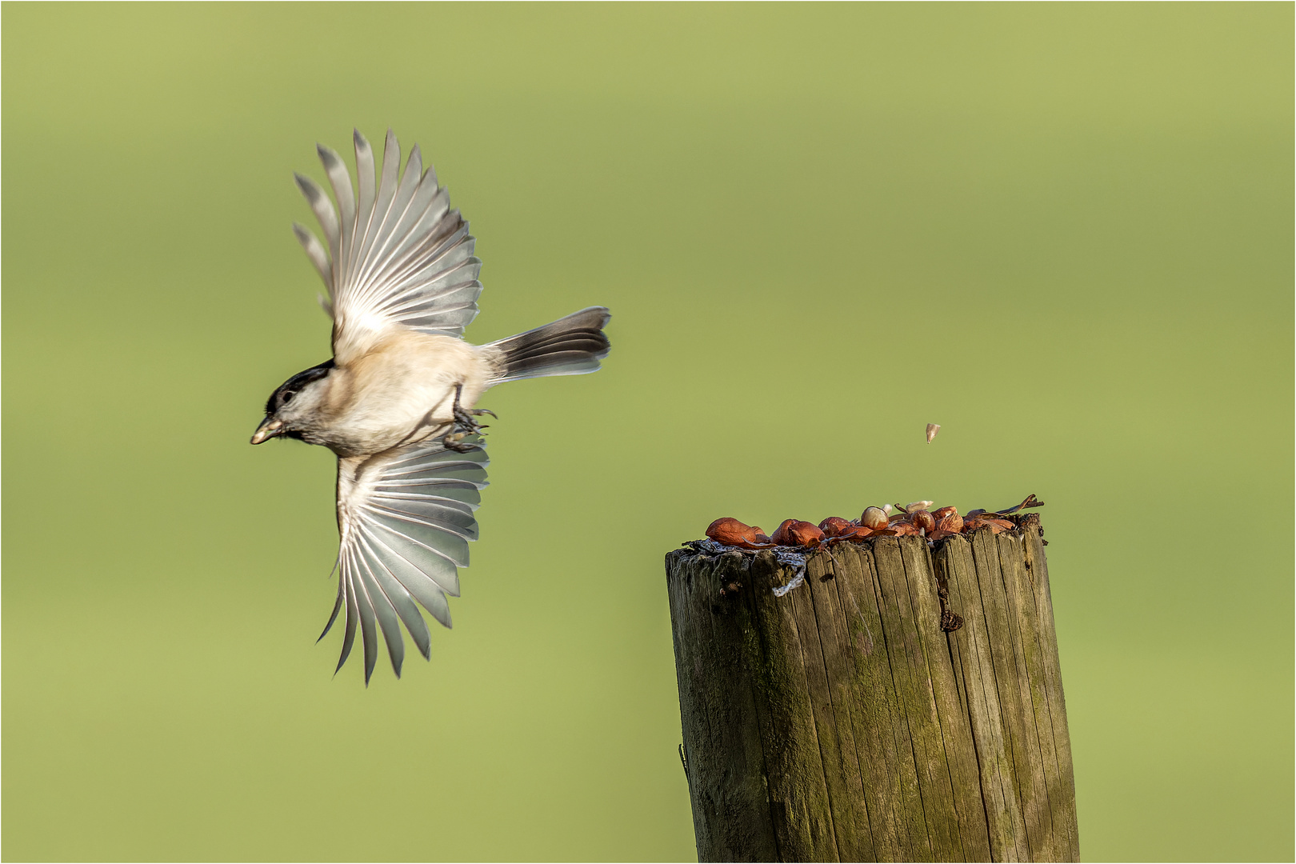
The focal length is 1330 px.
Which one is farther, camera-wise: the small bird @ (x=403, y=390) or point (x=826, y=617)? The small bird @ (x=403, y=390).
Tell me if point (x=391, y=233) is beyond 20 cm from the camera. Yes.
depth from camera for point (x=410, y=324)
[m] 0.460 m.
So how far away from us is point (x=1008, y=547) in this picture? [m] 0.338 m.
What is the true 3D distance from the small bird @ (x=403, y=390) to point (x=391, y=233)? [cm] 5.2 cm.
